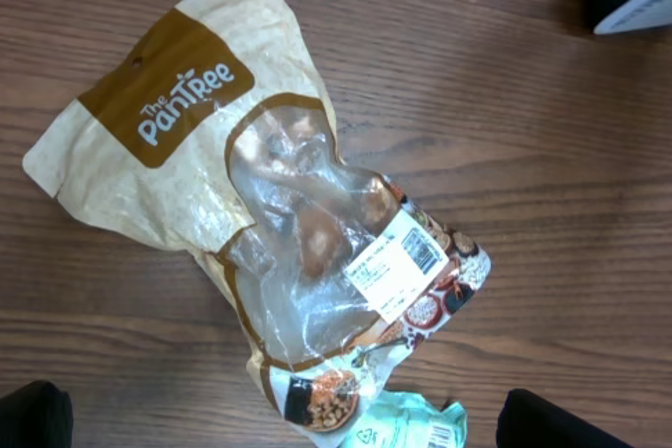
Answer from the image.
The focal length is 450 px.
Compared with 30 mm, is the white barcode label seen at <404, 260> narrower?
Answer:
no
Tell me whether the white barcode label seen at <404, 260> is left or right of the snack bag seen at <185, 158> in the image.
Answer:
right
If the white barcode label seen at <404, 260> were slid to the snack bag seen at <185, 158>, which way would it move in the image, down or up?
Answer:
up
